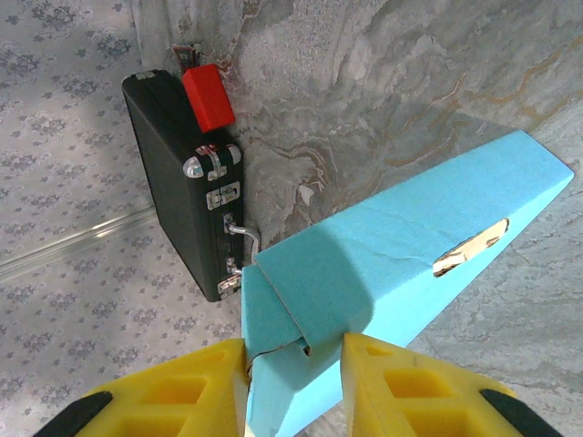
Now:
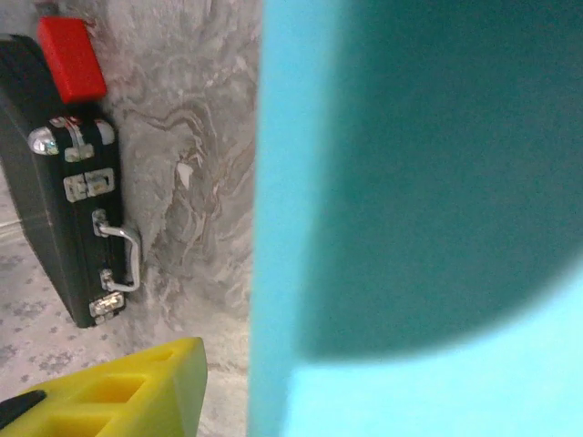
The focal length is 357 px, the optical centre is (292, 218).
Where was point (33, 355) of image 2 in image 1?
[168, 317]
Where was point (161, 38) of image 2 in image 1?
[289, 91]
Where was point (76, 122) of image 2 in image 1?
[214, 148]
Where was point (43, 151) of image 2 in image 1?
[193, 175]
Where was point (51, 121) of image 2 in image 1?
[196, 150]
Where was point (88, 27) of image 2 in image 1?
[221, 71]
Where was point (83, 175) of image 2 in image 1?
[219, 189]
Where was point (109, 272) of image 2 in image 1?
[233, 260]
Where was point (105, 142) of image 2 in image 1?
[234, 162]
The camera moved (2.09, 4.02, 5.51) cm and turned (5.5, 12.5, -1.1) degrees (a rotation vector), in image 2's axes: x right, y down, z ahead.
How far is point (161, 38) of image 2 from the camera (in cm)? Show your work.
Same point in image 1: (289, 91)
Lens distortion: small
With the camera's turn undone = (289, 91) rotated by (-5.5, -12.5, 1.1) degrees = (213, 125)
Shift in y = 125 - 38 = 87 px
Pixels from centre = 125 - 218 = -93 px
Depth = (focal length × move down - pixels from centre × move ahead) / shift = (357 × 4.02 - (-93) × 5.51) / 87 = (1435.14 - (-512.43)) / 87 = 1947.57 / 87 = 22.4 cm
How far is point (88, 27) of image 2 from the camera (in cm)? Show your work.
Same point in image 1: (221, 71)
Lens distortion: small
With the camera's turn undone = (221, 71) rotated by (-5.5, -12.5, 1.1) degrees = (142, 99)
Shift in y = 99 - 27 = 72 px
Pixels from centre = 99 - 218 = -119 px
Depth = (focal length × move down - pixels from centre × move ahead) / shift = (357 × 4.02 - (-119) × 5.51) / 72 = (1435.14 - (-655.69)) / 72 = 2090.83 / 72 = 29.0 cm
